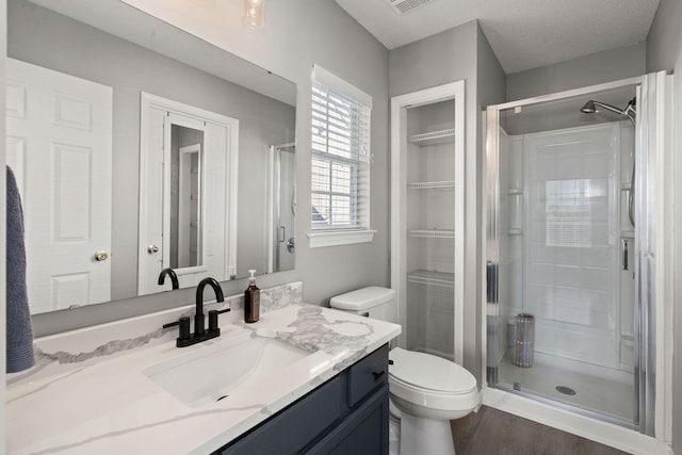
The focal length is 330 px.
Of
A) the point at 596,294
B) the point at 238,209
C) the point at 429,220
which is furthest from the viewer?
the point at 429,220

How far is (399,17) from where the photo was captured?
218cm

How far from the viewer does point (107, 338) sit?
1.01 m

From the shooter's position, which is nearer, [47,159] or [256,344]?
[47,159]

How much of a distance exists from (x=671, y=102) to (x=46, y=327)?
2826 mm

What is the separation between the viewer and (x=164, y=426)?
0.68 meters

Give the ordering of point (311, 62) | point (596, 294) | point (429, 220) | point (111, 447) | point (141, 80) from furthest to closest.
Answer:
1. point (429, 220)
2. point (596, 294)
3. point (311, 62)
4. point (141, 80)
5. point (111, 447)

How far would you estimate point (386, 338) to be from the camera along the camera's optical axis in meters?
1.25

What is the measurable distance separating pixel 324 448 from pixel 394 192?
1875 mm

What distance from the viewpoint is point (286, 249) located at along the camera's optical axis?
5.46 ft

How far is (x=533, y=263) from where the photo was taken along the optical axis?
2.49 m

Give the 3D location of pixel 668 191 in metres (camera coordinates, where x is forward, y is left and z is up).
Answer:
(1.74, -1.72, 0.19)

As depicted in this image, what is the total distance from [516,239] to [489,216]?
357 millimetres

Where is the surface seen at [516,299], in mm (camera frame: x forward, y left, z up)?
(2475, -1306, -540)

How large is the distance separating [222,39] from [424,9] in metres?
1.39

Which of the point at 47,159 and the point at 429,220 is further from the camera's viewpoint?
the point at 429,220

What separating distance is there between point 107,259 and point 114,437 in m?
0.57

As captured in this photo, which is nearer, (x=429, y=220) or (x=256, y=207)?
(x=256, y=207)

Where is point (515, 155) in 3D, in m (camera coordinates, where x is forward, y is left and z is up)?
(2.40, -1.26, 0.52)

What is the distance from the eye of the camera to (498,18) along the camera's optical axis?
2.20 m

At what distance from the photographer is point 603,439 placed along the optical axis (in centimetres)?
190

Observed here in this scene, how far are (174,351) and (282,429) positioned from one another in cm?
50

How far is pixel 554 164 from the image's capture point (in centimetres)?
233
